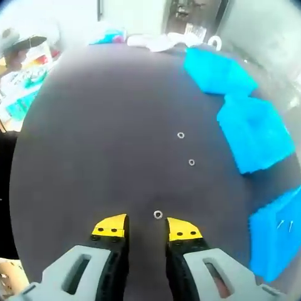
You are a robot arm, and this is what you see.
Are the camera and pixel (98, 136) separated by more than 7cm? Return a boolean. true
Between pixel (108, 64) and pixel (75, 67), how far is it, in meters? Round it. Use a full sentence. The vector from pixel (75, 67) to pixel (108, 64) has a length of 0.09m.
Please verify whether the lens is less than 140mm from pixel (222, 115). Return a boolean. false
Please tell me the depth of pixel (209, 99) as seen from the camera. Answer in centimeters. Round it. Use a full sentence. In this image, the depth of pixel (209, 99) is roughly 23cm.
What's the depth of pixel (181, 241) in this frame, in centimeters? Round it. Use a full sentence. Relative to the camera, pixel (181, 241) sits at a depth of 7cm.
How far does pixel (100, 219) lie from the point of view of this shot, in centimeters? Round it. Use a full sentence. Pixel (100, 219) sits 13cm from the camera.
